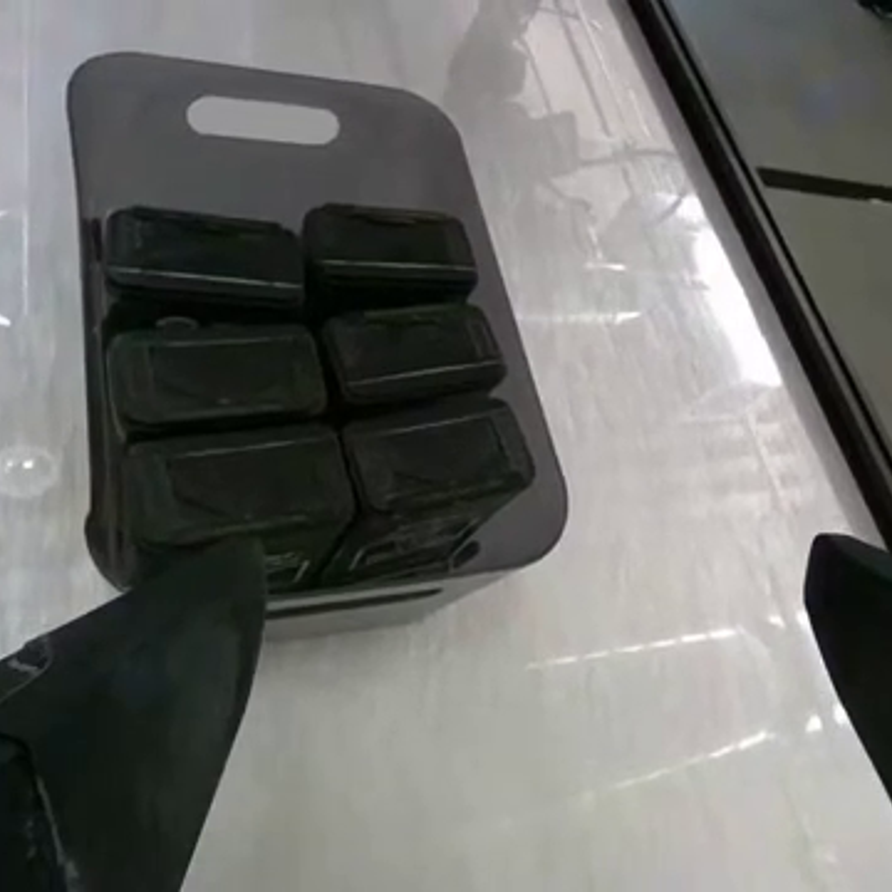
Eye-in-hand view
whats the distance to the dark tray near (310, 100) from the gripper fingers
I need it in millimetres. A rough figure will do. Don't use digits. Two hundred sixty millimetres.
